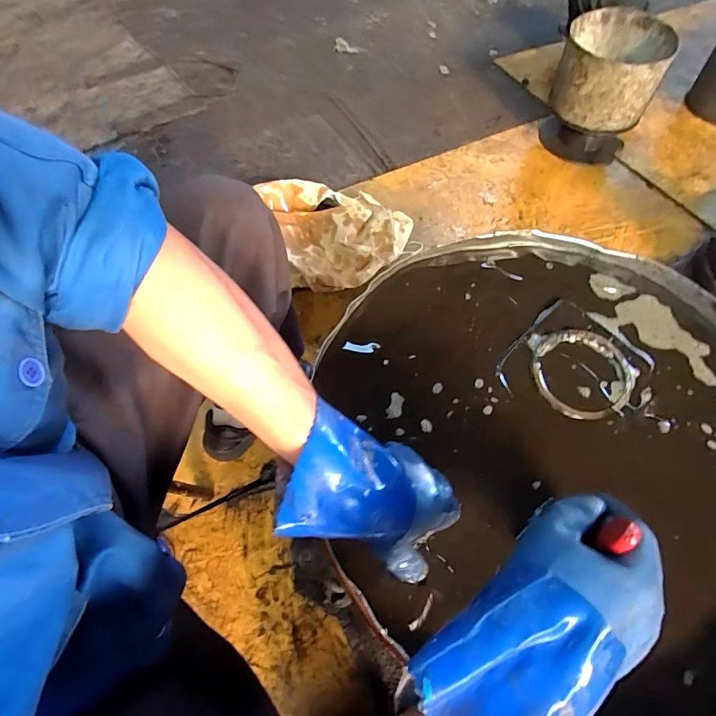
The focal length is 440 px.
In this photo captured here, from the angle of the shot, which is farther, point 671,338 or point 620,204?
point 620,204

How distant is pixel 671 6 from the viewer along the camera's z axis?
1998 mm

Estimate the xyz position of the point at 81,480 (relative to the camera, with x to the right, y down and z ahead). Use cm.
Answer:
(-17.1, 7.6, 27.1)

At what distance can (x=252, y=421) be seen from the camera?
34.6 cm

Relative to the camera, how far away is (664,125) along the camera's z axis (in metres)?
1.499

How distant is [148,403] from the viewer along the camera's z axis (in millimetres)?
469

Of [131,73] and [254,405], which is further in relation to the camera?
[131,73]

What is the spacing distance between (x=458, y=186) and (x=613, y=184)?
47.4 cm

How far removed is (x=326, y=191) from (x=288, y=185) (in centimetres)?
9.8

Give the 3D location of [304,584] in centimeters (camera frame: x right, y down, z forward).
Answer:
(-9.4, 39.9, 76.0)

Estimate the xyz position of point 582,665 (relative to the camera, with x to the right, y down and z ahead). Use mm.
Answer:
(118, 162, 225)

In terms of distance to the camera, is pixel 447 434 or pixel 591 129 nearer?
pixel 447 434

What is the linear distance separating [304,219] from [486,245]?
0.528 meters

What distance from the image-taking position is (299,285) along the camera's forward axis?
1.044m

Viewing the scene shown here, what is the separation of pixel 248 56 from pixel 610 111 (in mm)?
1189

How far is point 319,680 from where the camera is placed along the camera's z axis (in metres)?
0.696

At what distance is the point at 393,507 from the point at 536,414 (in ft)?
0.795

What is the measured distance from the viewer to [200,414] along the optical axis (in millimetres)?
917

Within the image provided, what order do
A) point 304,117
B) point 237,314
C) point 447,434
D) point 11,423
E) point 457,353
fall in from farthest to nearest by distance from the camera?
point 304,117, point 457,353, point 447,434, point 237,314, point 11,423

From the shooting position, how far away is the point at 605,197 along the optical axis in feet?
4.271

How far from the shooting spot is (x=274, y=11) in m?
1.676

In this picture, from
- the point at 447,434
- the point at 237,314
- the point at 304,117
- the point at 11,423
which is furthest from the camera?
the point at 304,117

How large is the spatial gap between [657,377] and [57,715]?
2.203 feet
